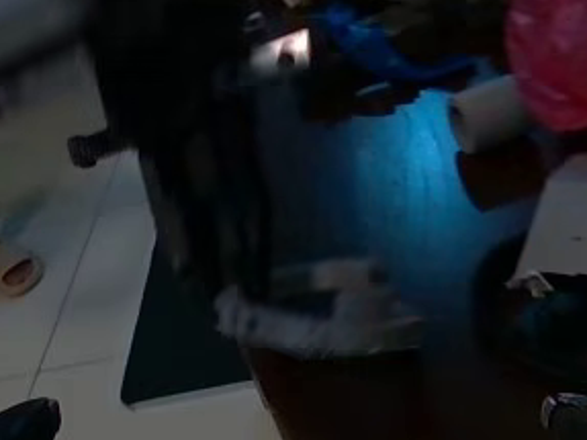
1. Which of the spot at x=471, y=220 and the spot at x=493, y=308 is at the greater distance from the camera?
spot at x=471, y=220
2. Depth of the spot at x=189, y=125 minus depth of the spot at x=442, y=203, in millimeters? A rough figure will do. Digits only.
-106
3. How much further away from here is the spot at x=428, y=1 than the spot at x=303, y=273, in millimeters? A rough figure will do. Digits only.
197
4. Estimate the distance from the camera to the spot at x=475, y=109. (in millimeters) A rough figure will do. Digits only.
403
